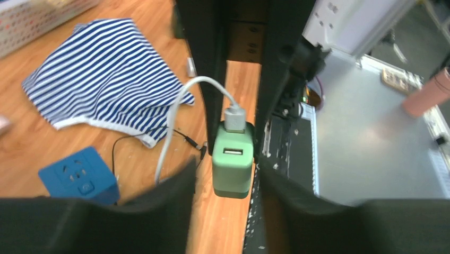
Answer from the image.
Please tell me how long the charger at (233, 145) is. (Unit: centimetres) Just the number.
4.8
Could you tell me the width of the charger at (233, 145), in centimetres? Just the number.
2.5
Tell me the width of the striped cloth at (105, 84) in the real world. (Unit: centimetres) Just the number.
23.6
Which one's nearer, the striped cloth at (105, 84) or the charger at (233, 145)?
charger
